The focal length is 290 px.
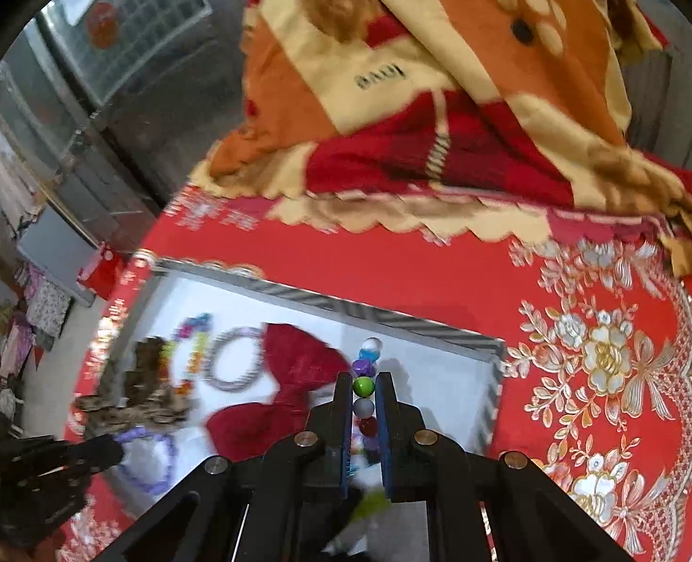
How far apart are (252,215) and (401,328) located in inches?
9.01

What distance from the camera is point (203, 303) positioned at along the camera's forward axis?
0.857 feet

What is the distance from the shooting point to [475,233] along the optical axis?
0.226 metres

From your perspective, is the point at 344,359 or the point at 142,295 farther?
the point at 142,295

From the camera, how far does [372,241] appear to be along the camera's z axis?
25.0cm

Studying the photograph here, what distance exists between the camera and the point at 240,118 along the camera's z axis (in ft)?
1.970

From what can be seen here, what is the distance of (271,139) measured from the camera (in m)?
0.339

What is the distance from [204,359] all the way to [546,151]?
1.226 ft

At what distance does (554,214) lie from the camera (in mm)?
213

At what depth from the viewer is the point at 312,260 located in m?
0.258

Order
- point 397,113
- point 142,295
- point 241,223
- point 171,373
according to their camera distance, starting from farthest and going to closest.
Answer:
1. point 241,223
2. point 397,113
3. point 142,295
4. point 171,373

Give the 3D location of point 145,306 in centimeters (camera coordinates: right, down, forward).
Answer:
(-21.9, 2.3, 26.2)

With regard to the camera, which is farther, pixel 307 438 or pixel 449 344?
pixel 449 344

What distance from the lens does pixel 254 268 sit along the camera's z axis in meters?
0.273

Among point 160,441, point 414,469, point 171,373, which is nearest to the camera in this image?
point 414,469

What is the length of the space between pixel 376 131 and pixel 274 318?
22.9 cm

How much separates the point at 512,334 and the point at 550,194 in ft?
0.483

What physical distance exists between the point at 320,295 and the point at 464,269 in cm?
11.3

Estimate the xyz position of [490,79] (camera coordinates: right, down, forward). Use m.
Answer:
(0.134, -0.198, 0.205)

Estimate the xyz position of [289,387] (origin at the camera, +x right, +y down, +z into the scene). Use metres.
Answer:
(-0.037, 0.067, 0.173)

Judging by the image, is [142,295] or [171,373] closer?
[171,373]

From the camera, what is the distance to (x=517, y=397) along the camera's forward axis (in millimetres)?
151

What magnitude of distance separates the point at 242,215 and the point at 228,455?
0.266m
